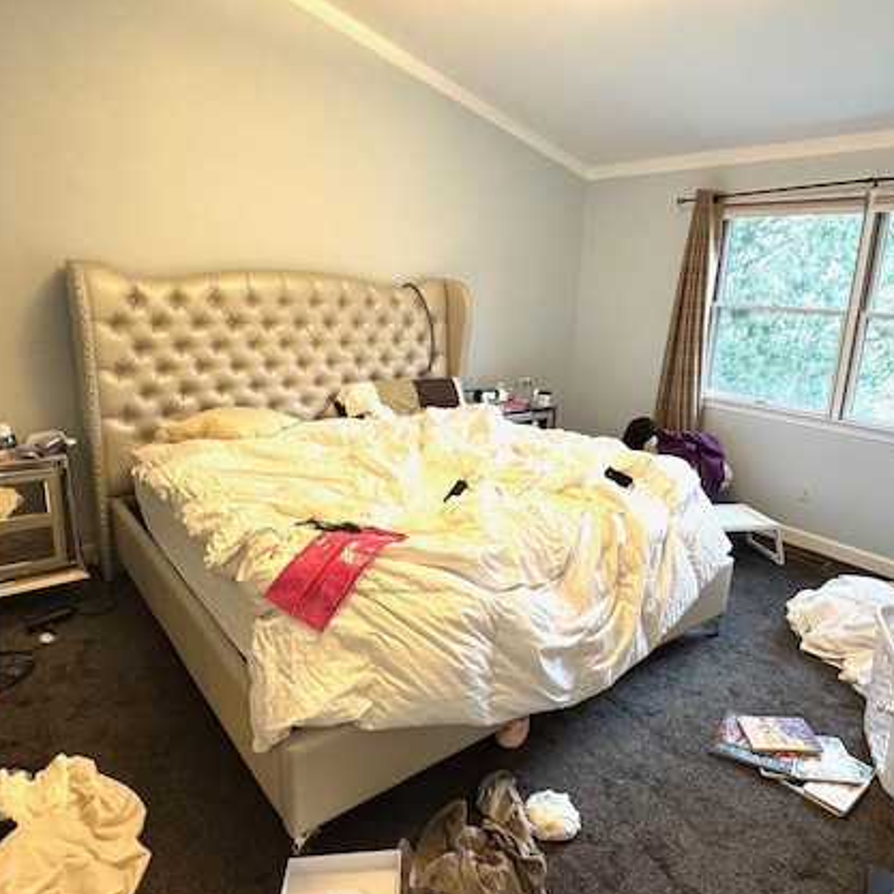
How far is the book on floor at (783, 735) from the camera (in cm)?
213.5
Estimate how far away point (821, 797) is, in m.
1.909
